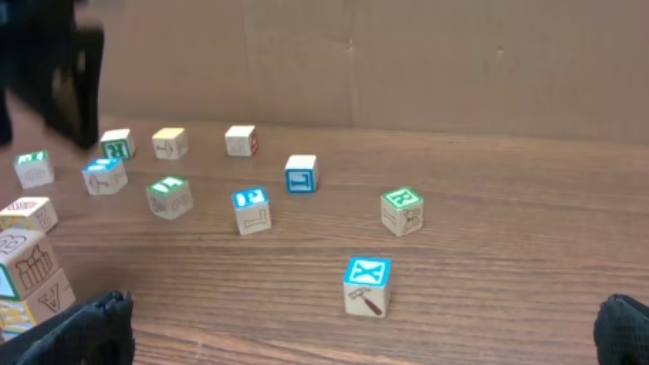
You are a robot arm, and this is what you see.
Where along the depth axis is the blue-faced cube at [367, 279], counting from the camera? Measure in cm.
It's 32.5 cm away.
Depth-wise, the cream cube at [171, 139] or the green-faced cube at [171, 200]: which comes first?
The green-faced cube is closer.
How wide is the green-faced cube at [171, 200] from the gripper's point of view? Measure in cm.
Close to 4.3 cm.
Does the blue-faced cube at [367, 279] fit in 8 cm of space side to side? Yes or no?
Yes.
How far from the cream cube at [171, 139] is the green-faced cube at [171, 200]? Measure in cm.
Looks like 13.7 cm.
